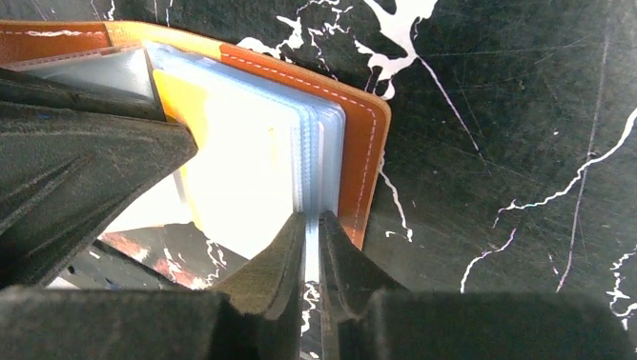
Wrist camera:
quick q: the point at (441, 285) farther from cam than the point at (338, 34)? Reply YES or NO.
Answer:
YES
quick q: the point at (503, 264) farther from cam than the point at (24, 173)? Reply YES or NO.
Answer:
YES
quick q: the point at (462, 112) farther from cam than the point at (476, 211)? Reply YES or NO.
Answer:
NO
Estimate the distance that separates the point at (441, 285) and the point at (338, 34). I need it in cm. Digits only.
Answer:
11
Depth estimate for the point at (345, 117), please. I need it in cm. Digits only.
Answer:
12
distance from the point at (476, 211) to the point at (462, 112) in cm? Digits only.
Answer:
4
